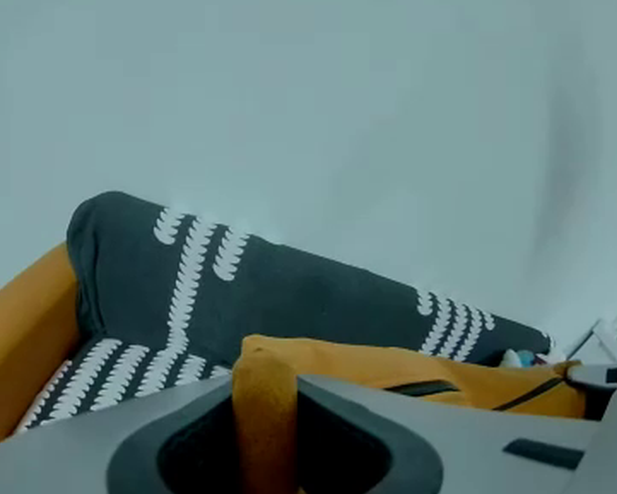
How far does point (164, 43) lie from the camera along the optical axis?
333mm

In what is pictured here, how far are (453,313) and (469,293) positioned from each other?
0.286 feet

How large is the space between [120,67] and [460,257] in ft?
2.73

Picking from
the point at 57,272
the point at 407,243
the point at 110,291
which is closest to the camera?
the point at 57,272

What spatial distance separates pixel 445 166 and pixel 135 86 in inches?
24.42

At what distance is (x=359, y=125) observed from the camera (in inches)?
17.80

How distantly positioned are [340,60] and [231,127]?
22.5 centimetres

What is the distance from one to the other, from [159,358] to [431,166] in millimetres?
695

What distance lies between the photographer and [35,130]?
13.25 inches

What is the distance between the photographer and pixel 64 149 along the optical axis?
372 mm

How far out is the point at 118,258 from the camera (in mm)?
406

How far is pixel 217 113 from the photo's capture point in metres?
0.41

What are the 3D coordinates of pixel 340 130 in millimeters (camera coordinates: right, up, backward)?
(63, 211, -452)

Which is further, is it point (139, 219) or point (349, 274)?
point (349, 274)

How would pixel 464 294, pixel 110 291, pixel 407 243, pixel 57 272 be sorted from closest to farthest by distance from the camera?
pixel 57 272 → pixel 110 291 → pixel 407 243 → pixel 464 294

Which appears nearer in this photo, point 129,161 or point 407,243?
point 129,161

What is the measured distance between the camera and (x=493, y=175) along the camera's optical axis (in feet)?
1.74

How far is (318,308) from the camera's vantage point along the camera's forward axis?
1.689 ft

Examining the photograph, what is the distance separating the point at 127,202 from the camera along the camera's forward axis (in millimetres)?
412

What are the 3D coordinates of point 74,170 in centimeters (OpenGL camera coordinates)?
(-48.6, 16.9, -39.5)

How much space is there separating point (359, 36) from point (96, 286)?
0.68 metres

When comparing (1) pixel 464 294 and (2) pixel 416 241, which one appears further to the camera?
(1) pixel 464 294

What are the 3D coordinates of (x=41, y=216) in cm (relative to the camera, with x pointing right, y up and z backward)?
(-63.4, 7.9, -41.9)
